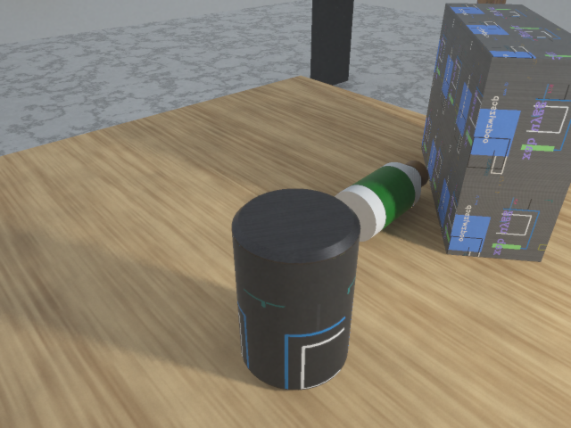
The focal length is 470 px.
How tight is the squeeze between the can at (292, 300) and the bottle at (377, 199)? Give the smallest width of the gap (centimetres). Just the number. 9.7
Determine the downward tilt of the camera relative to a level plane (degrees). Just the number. 33
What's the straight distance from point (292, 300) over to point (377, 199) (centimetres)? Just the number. 18.6
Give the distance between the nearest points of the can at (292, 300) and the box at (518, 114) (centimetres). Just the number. 13.6
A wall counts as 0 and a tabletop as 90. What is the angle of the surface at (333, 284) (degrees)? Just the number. 0
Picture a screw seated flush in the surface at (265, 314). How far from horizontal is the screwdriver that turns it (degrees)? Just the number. 0
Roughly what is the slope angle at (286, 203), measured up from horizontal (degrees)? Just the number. 0
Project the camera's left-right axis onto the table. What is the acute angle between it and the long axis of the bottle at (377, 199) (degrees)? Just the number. 47
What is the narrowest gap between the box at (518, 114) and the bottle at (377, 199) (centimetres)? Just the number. 0.9
